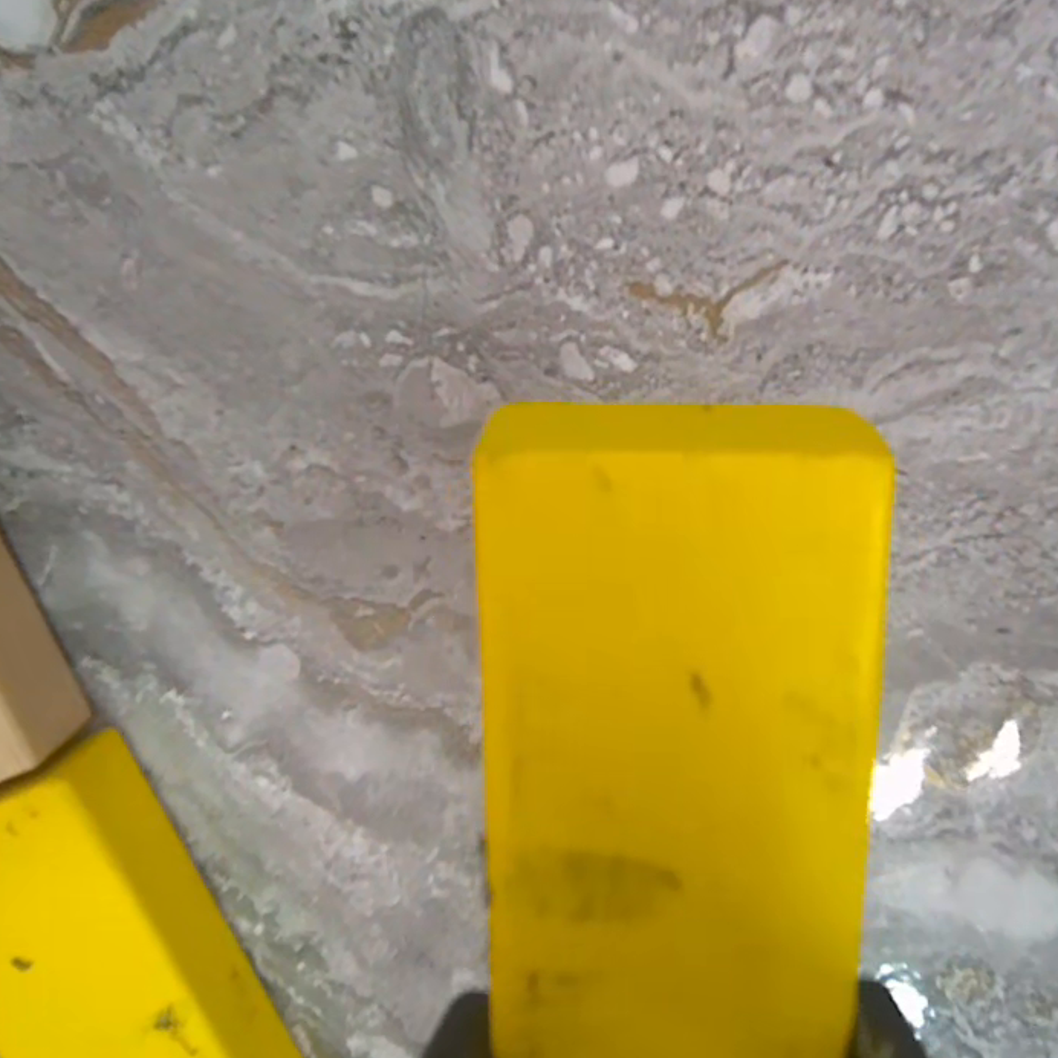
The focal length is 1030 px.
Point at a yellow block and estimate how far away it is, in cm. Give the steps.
Pixel: (678, 532)
Opposite edges: (493, 894), (861, 894)
Apparent size = 861 − 493 = 368 px
Actual size ≈ 2.8 cm
Depth = focal length × actual size ÷ apparent size = 1030 × 2.8 ÷ 368 = 7.8 cm
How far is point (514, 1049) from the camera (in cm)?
8.2
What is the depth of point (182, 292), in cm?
13.5
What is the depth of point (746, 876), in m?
0.078
